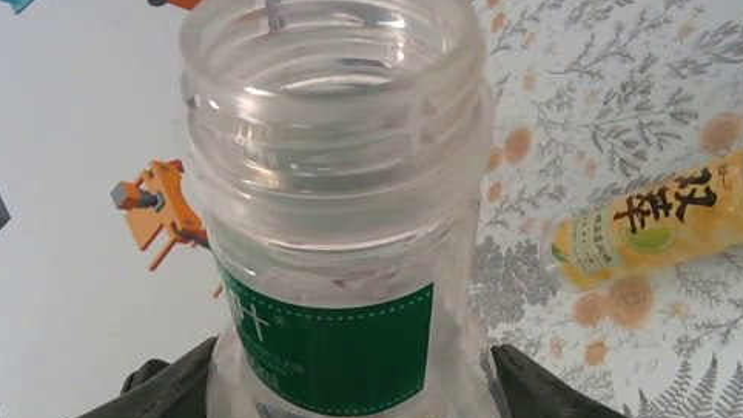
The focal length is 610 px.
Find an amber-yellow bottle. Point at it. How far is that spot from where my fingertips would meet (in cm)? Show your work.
Where the fingertips would meet: pixel (362, 355), depth ≈ 14.9 cm
Amber-yellow bottle: pixel (742, 198), depth ≈ 36.9 cm
Ahead = object depth - fingertip depth = 36.9 - 14.9 = 22.0 cm
Right of the fingertips ≈ 23.0 cm
Down from the fingertips ≈ -6.7 cm
Distance = √(ahead² + right² + down²) = √(22.0² + 23.0² + (-6.7)²) = 32.5 cm
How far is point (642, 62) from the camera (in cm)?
51.6
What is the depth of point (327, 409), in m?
0.109
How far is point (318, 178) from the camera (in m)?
0.083
